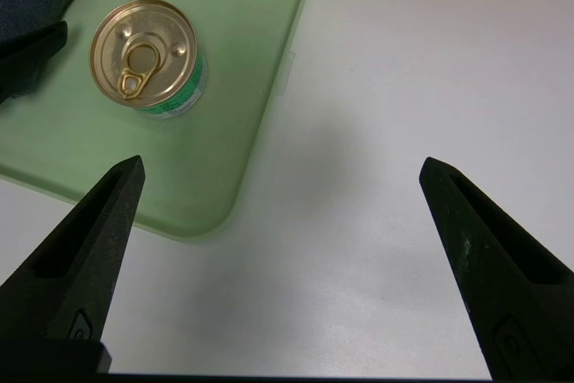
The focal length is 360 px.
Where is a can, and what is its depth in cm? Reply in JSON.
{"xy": [149, 65], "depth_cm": 21.0}
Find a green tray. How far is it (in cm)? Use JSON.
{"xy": [48, 143], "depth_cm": 25.1}
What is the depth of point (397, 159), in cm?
22.6
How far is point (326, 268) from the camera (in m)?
0.225
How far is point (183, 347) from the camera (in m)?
0.230
